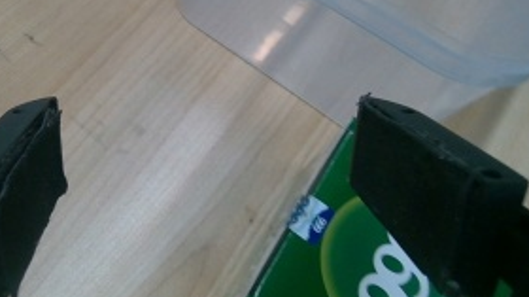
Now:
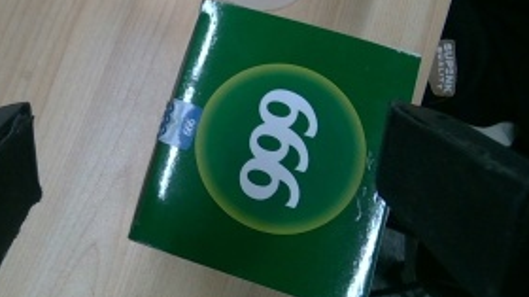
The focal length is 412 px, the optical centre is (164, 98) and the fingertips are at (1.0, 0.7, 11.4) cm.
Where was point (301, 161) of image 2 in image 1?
[421, 292]
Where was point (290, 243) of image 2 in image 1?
out of view
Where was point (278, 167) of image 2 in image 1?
[398, 290]
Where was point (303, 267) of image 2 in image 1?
out of view
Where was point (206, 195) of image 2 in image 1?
[324, 294]
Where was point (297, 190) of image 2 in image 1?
out of view
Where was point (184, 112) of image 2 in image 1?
[317, 210]
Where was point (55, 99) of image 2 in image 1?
[159, 160]
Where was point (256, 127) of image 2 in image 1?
[382, 245]
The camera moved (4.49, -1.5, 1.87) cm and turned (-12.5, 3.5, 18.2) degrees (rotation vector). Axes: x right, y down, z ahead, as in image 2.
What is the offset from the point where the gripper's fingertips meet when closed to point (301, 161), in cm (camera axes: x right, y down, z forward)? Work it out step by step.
Same point in image 1: (421, 292)
Lens distortion: small
Without the rotation = (421, 292) rotated by (12.5, -3.5, -18.2) degrees = (405, 112)
Parallax in x = 405 - 301 = 104 px
Pixels from centre = 405 - 164 = 241 px
Depth = (focal length · move right - pixels from centre · move ahead) / parallax = (412 · 4.49 - 241 · 1.87) / 104 = (1849.88 - 450.67) / 104 = 1399.21 / 104 = 13.5 cm
Right of the camera = (x - centre x) · depth / focal length = (301 - 164) · 13.5 / 412 = 4.5 cm
Down from the camera = (y - centre y) · depth / focal length = (161 - 98) · 13.5 / 412 = 2.1 cm
Offset = (right, down, depth) - fingertips = (4.5, 2.1, 13.5) - (1.0, 0.7, 11.4) = (3.5, 1.4, 2.1) cm
Would closing now pinch that exact spot? no
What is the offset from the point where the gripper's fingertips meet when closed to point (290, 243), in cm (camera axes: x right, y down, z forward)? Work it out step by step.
Same point in image 1: out of view, so can't triangulate
Estimated depth ≈ 12.8 cm
Right of the camera = (x - centre x) · depth / focal length = (290 - 164) · 12.8 / 412 = 3.9 cm
Down from the camera = (y - centre y) · depth / focal length = (243 - 98) · 12.8 / 412 = 4.5 cm
Offset = (right, down, depth) - fingertips = (3.9, 4.5, 12.8) - (1.0, 0.7, 11.4) = (2.9, 3.8, 1.4) cm
Would closing now pinch that exact spot? no
